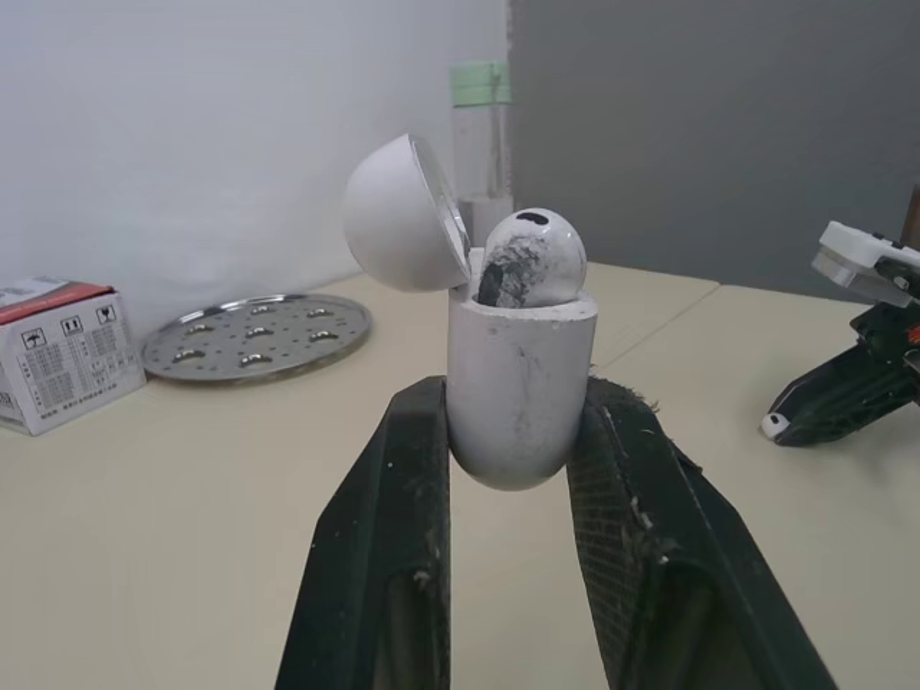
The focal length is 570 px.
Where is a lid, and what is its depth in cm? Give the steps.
Position in the image: (404, 229)
Opposite edges: (375, 152), (427, 291)
Apparent size = sqrt((427 - 375)^2 + (291 - 152)^2) = 148 px
True size ≈ 2.0 cm
Distance from the camera = focal length * true size / apparent size = 570 * 2.0 / 148 = 7.7 cm
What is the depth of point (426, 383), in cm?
9.0
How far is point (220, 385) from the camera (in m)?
0.454
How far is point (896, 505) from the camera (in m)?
0.273
